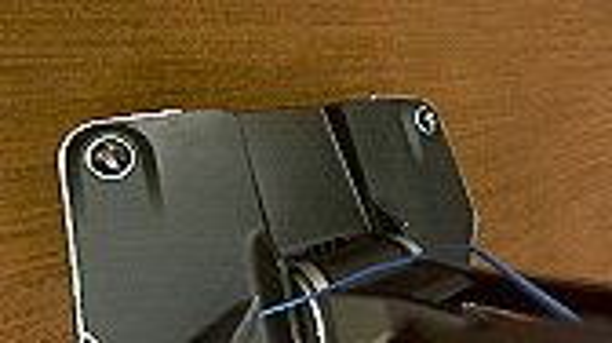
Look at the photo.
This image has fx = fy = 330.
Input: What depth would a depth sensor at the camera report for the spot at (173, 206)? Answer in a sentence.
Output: The depth of the spot at (173, 206) is 43 cm.
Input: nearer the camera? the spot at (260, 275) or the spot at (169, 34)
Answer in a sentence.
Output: Of the two, the spot at (260, 275) and the spot at (169, 34), the one nearest the camera is the spot at (260, 275).
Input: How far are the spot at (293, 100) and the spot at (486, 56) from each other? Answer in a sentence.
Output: The spot at (293, 100) and the spot at (486, 56) sit about 75 cm from each other.
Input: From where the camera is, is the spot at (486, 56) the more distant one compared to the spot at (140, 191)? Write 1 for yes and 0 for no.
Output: 1
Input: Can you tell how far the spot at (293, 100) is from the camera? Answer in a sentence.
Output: Measured from the camera, the spot at (293, 100) is 84 cm away.
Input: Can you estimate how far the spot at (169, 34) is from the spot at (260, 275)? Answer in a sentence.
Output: In the real scene, the spot at (260, 275) and the spot at (169, 34) are separated by 62 cm, point to point.
